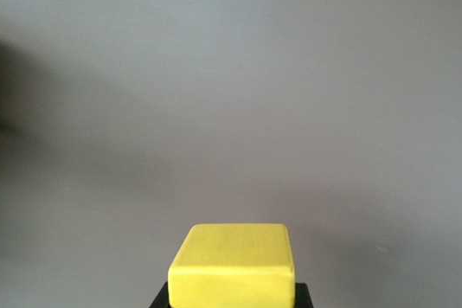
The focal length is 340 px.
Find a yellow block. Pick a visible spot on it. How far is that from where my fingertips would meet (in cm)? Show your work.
Where the fingertips would meet: pixel (237, 301), depth: about 16.4 cm
Yellow block: pixel (232, 271), depth: about 13.0 cm
Ahead = object depth - fingertip depth = 13.0 - 16.4 = -3.4 cm
Right of the fingertips: about 0.0 cm
Down from the fingertips: about -2.4 cm
Total distance = sqrt(ahead^2 + right^2 + down^2) = sqrt((-3.4)^2 + 0.0^2 + (-2.4)^2) = 4.2 cm
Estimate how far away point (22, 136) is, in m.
0.404
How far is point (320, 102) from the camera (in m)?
0.357
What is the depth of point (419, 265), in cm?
38.0
